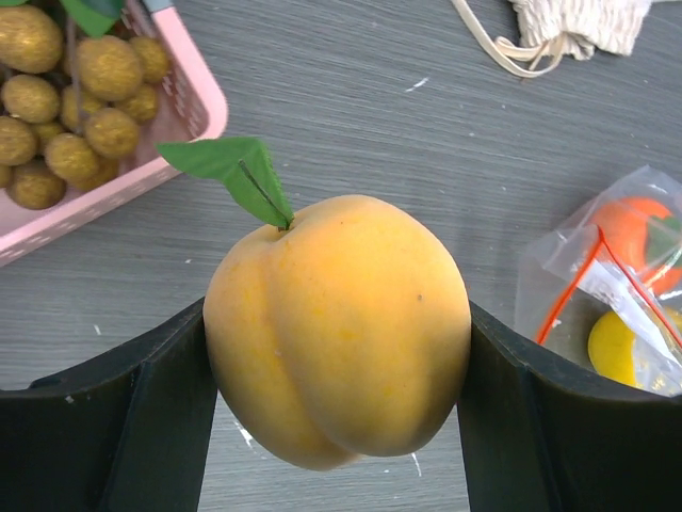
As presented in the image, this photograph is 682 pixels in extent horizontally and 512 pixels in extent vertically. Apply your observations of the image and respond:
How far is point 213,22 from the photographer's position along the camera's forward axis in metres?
0.283

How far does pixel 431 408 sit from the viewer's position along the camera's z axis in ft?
0.330

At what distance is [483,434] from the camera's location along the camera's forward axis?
105 mm

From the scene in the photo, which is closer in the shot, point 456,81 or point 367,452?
point 367,452

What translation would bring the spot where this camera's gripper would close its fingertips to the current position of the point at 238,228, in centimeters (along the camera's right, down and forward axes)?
(-6.9, -3.7, 13.9)

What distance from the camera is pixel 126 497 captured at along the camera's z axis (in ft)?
0.259

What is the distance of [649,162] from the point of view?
1.347 feet

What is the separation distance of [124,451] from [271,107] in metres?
0.262

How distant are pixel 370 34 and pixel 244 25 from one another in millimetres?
95

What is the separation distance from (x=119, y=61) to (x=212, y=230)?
124 mm

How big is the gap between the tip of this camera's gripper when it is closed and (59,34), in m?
0.167

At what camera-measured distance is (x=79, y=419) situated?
2.43 inches

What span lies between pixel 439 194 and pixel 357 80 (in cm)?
10.9

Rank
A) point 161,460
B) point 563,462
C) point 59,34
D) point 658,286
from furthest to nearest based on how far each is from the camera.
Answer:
point 658,286
point 59,34
point 161,460
point 563,462

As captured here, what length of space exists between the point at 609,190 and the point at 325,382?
352 mm

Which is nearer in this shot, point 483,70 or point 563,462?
point 563,462

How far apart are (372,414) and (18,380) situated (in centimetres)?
25.6

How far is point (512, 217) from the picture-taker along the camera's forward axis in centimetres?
35.9

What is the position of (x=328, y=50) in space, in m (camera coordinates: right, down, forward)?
(-0.009, -0.153, 0.308)

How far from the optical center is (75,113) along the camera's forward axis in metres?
0.199

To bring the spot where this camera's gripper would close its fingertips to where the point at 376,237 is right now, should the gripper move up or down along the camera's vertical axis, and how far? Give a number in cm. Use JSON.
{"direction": "up", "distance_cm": 2.2}

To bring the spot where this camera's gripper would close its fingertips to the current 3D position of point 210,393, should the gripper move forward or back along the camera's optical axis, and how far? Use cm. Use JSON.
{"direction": "back", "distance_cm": 2.6}

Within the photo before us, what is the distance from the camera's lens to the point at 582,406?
0.062 m

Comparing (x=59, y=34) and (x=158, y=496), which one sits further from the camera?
(x=59, y=34)

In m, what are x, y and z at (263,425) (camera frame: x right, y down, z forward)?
(-0.019, 0.042, 0.105)

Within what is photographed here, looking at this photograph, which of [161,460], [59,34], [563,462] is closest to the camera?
[563,462]

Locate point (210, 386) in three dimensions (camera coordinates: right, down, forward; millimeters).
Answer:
(-39, 38, 123)
